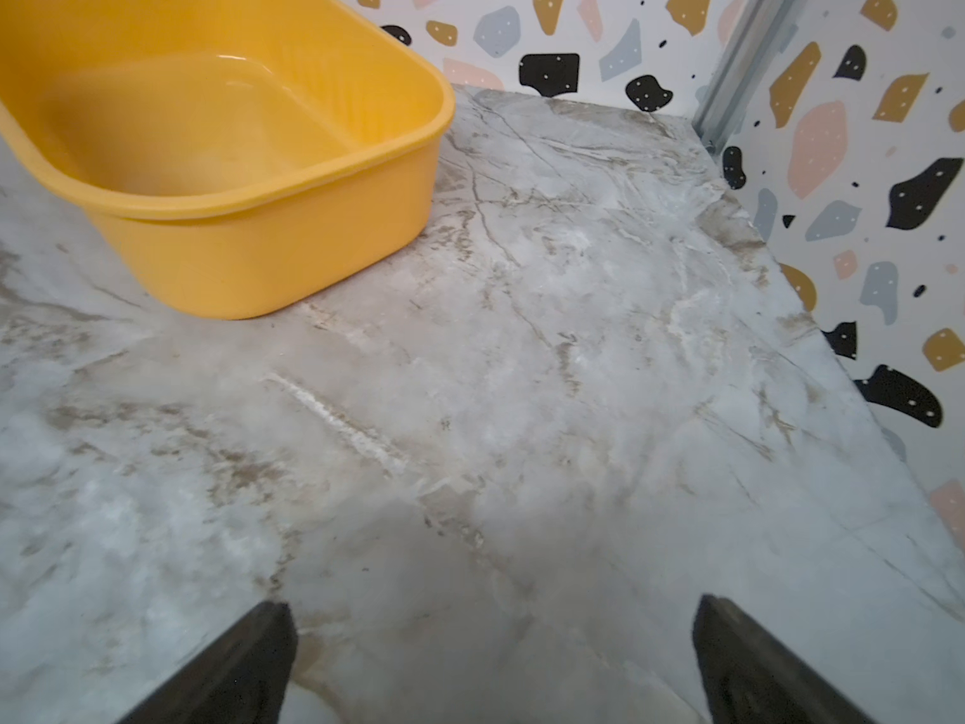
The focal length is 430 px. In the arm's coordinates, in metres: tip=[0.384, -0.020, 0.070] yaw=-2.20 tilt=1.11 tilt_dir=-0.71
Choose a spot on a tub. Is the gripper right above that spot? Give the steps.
Tub: pixel (236, 130)
Spot straight below the gripper: (474, 651)
Error right in the image ≈ -0.160 m
Error up in the image ≈ 0.257 m
Image right, in the arm's axes = (cos(yaw), sin(yaw)) = (cos(-2.20), sin(-2.20)) = (-0.589, -0.808)
Image up, in the arm's axes = (-sin(yaw), cos(yaw)) = (0.808, -0.589)
Move = error right · image right + error up · image up = -0.160 · (-0.589, -0.808) + 0.257 · (0.808, -0.589) = (0.302, -0.022) m
Goal = tip + move = (0.384, -0.020) + (0.302, -0.022) = (0.686, -0.042) m
Length of the move = √(0.302² + (-0.022)²) = 0.303 m
Lined up (within 0.02 m)? 0.303 ≥ 0.02, so no
